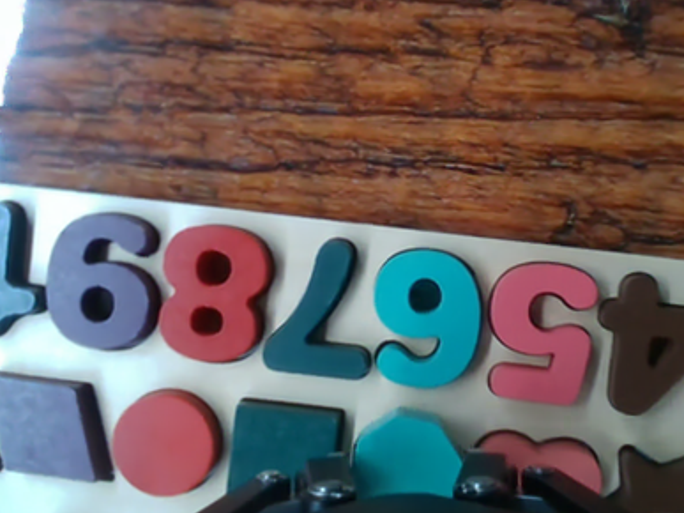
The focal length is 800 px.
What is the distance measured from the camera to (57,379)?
294 millimetres

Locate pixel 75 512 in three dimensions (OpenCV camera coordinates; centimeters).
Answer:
(-9.4, 9.0, 29.7)

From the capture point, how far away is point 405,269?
0.878 ft

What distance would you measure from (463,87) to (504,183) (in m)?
0.036

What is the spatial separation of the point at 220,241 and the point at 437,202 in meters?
0.076

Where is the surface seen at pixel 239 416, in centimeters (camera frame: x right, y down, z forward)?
(-3.5, 5.5, 27.9)

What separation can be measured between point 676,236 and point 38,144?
229mm

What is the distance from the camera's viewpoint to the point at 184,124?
29.2 cm

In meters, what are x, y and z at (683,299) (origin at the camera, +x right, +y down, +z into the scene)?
(0.116, 0.015, 0.263)

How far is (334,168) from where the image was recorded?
28.5cm

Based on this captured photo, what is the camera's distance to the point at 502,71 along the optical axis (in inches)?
10.80

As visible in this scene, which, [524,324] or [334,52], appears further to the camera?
[334,52]

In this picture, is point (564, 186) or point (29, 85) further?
point (29, 85)

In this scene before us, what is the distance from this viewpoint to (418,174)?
0.280m

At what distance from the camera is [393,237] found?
0.911 feet

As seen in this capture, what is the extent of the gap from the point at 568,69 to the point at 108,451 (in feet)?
0.688

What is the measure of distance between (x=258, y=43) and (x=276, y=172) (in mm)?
46

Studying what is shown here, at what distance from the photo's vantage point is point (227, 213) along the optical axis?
0.287m

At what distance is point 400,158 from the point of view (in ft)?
0.922

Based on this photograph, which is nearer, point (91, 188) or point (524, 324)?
point (524, 324)
